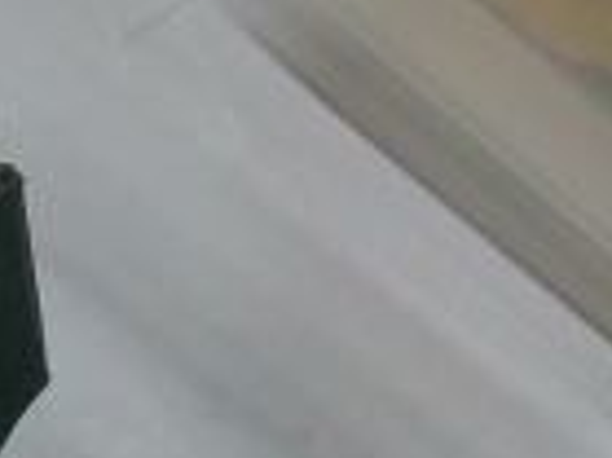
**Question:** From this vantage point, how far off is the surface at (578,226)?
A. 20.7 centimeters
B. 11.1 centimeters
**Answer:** A.

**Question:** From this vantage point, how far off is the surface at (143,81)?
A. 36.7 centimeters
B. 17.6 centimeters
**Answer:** B.

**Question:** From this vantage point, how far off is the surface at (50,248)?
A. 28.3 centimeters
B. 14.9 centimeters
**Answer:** B.

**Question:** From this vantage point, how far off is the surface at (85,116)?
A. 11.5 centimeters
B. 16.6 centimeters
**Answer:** B.

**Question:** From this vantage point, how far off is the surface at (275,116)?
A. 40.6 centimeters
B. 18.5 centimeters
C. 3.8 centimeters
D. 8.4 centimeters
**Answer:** B.

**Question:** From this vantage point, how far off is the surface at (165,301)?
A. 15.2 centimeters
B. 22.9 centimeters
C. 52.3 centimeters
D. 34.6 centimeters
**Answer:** A.

